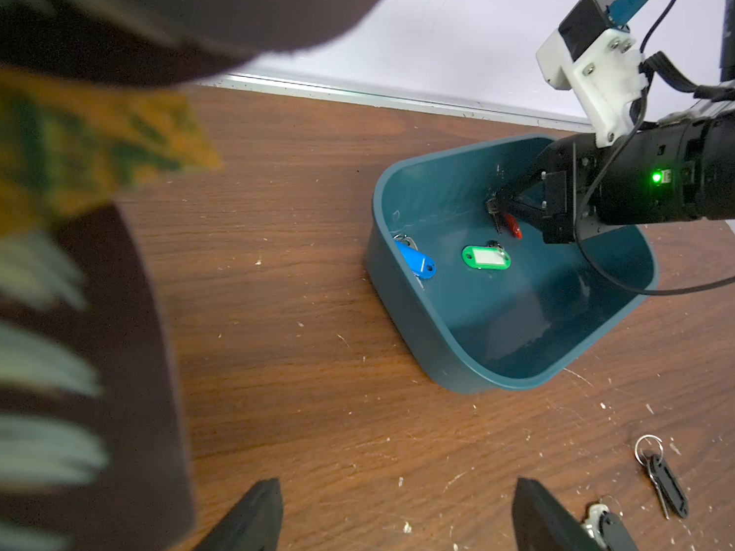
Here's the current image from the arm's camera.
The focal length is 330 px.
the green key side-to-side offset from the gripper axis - Right 8.9 cm
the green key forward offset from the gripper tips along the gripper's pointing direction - 22.8 cm
